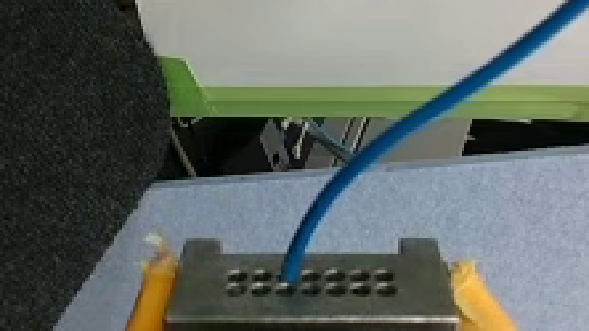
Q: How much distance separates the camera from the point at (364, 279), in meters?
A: I'd estimate 0.123 m.
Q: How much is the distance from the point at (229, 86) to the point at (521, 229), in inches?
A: Somewhere around 7.5 in.
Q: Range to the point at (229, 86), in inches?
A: About 19.1 in.
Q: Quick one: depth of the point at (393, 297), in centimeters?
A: 11.8 cm or so.
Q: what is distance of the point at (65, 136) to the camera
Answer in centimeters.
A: Its depth is about 43.4 cm.
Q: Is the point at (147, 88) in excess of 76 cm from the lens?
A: nope
